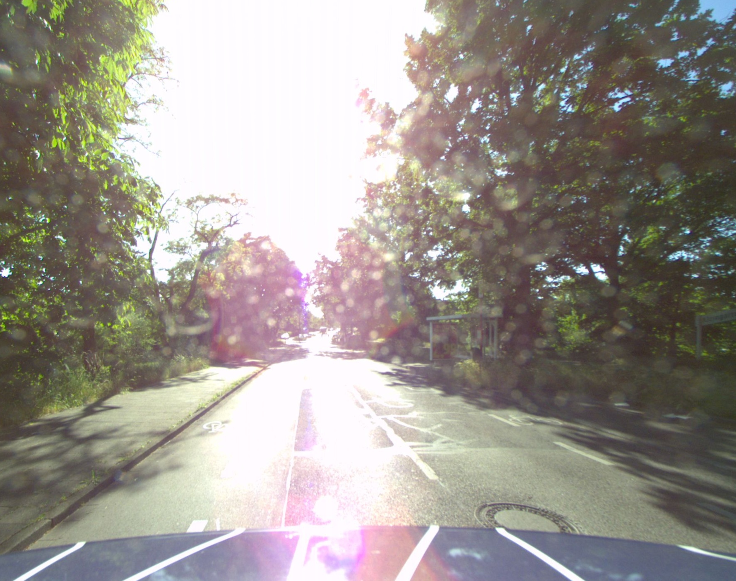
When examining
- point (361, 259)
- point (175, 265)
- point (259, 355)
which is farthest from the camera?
point (361, 259)

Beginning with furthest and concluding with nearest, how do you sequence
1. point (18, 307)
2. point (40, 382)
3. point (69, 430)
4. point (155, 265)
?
point (155, 265) > point (18, 307) > point (40, 382) > point (69, 430)

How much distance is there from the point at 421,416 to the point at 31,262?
9.71 metres

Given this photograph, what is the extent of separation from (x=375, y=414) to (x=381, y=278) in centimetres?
1782

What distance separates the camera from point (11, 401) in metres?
6.05

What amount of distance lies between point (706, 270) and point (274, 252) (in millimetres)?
34424

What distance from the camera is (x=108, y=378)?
29.8ft

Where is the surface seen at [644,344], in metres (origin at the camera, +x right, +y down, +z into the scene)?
(13.39, 2.83, 20.97)

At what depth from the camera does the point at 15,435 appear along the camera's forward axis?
16.8ft

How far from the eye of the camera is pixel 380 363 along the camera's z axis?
23233 mm

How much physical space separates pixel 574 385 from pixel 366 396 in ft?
17.9

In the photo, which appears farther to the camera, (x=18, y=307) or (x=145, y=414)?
(x=18, y=307)

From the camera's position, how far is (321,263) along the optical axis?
156 feet

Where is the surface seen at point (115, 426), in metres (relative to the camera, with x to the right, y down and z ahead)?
(-4.61, 2.45, 6.00)

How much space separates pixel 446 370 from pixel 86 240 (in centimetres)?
1507

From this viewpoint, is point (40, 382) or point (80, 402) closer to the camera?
point (80, 402)

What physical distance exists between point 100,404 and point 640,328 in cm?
2339

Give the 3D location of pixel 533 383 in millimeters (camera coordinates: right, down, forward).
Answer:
(4556, 2688, 11320)

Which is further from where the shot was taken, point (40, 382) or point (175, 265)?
point (175, 265)

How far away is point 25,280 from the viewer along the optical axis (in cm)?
890

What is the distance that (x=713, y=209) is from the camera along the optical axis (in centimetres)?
930

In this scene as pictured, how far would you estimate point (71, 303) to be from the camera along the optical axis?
852cm

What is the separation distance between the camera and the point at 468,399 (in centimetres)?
1058
